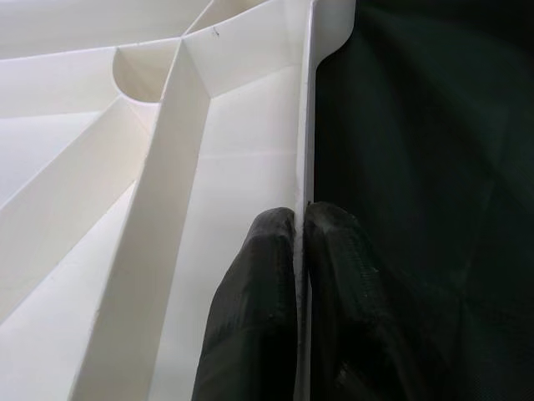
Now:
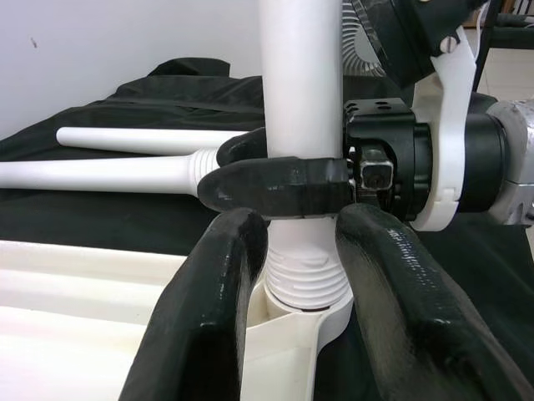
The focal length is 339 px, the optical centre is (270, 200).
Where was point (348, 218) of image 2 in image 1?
on the gripper
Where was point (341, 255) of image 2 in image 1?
on the gripper
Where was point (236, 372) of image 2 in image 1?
on the gripper
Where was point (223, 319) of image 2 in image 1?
on the gripper
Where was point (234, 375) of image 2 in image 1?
on the gripper
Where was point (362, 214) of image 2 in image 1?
on the gripper
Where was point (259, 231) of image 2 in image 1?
on the gripper
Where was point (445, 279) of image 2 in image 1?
on the gripper
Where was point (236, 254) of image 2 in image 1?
on the gripper
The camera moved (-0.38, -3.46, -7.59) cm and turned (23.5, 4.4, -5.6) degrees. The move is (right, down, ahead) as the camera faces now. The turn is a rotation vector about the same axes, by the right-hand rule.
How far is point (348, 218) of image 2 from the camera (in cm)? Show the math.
Match in image 1: it moves with the camera, so can't triangulate
Estimated depth ≈ 9.3 cm
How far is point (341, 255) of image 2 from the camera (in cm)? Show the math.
Match in image 1: it moves with the camera, so can't triangulate
Estimated depth ≈ 9.8 cm
